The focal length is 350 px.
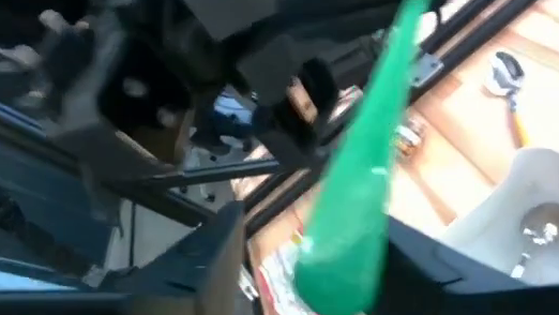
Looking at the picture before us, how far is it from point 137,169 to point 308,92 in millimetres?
97

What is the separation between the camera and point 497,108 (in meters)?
0.46

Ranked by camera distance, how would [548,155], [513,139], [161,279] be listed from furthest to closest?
[513,139] → [548,155] → [161,279]

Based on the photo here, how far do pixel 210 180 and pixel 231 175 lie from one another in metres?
0.03

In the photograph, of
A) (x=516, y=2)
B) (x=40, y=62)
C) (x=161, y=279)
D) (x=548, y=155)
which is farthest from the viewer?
(x=516, y=2)

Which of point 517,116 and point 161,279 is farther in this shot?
point 517,116

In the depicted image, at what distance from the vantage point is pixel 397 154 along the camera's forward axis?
52.5 cm

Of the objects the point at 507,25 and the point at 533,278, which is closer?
the point at 533,278

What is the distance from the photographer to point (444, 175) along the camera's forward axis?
464 millimetres

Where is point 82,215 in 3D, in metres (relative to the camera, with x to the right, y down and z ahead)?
(-1.688, 0.501, 2.908)

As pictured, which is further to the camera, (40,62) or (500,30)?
(500,30)

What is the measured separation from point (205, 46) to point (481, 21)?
52.4 cm

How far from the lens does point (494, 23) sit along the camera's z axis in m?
0.51

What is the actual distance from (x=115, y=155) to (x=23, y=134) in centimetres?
36.9

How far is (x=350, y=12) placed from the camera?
11.6 centimetres

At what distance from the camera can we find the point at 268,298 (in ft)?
1.83

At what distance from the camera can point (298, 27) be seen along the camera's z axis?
127mm

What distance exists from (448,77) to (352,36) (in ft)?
1.55

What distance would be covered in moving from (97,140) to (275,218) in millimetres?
525

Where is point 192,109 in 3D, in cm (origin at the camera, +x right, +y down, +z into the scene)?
(-3.9, -2.1, 15.4)

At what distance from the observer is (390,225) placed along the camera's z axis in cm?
8.5

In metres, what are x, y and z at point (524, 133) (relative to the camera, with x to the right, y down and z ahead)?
(0.289, -0.028, 0.419)

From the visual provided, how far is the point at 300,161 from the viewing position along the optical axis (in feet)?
0.65
